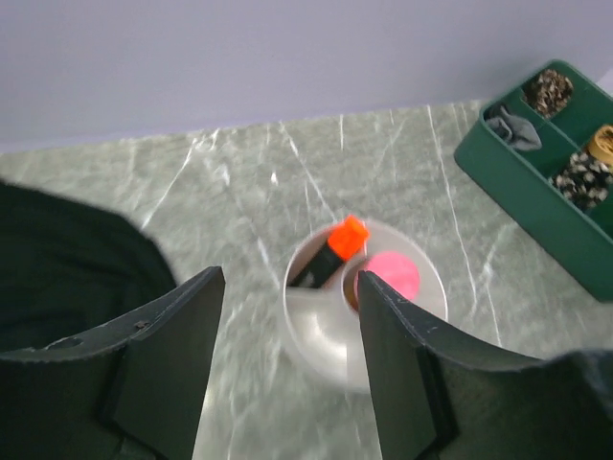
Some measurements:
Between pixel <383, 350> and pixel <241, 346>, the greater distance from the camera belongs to pixel <241, 346>.
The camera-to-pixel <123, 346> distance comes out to 72 millimeters.
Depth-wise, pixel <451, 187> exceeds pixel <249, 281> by 111 millimeters.
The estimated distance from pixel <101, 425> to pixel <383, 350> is 68 millimeters.
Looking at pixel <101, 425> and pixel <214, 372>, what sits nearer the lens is pixel <101, 425>.
